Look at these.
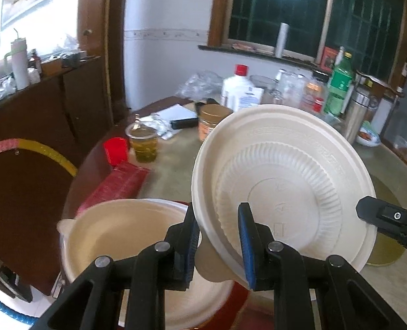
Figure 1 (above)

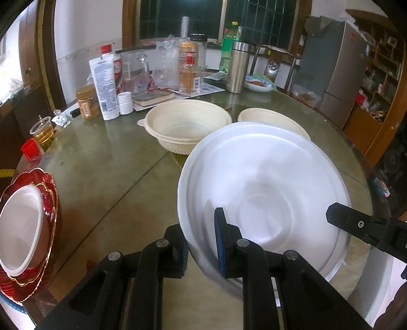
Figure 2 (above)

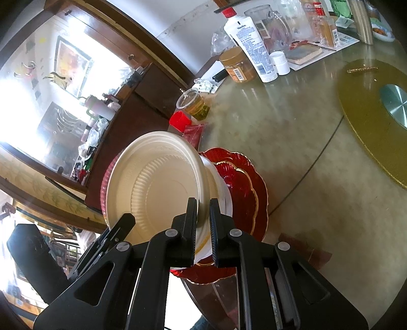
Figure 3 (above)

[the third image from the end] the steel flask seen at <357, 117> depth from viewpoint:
48.3 centimeters
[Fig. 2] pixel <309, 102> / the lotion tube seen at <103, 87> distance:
86.2 centimeters
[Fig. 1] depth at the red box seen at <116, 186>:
35.9 centimeters
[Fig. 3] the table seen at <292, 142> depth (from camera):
23.9 centimeters
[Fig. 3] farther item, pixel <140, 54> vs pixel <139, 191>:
pixel <140, 54>
